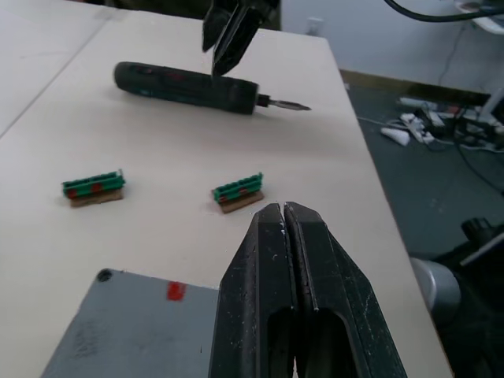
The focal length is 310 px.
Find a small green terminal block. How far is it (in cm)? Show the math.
Position in the image: (249, 185)
Opposite edges: (213, 197), (262, 181)
Size in the image = sqrt((262 - 213)^2 + (197 - 181)^2) = 52 px
Physical size: about 4.6 cm
Depth = focal length * physical size / size in the image = 310 * 4.6 / 52 = 27.4 cm
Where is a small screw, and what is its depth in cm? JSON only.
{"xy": [104, 275], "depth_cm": 15.8}
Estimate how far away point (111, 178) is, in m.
0.255
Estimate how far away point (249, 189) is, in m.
0.275
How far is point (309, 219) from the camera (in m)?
0.077
